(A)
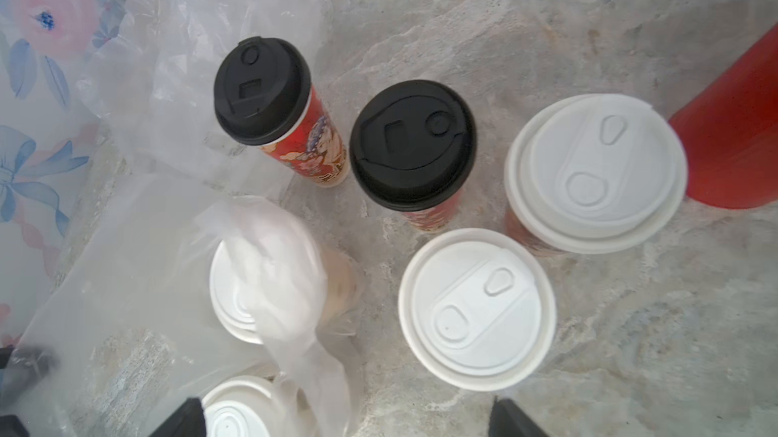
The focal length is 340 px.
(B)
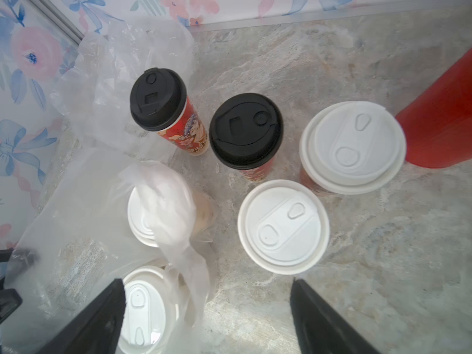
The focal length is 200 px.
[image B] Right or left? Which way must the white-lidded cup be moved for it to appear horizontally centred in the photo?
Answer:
Left.
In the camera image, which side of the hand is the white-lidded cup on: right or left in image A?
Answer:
Right.
